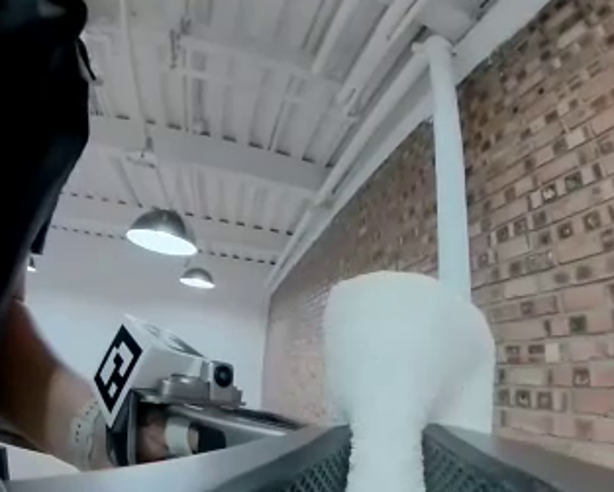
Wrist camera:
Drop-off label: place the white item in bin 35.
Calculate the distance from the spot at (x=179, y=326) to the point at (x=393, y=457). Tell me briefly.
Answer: The distance is about 17.6 feet.
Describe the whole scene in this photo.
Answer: The view looks up into a room with a white beamed ceiling, hanging dome lamps and a brick wall on the right. A fuzzy white object sits in the foreground between dark textured gripper fingers. On the left, a person's hand holds a device with a small camera and a black-and-white marker on it.
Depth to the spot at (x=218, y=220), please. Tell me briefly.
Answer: Around 14.4 feet.
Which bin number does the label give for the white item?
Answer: The label says the white item goes in bin 35.
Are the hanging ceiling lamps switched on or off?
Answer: Switched on
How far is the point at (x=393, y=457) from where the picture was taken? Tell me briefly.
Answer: 0.3 feet.
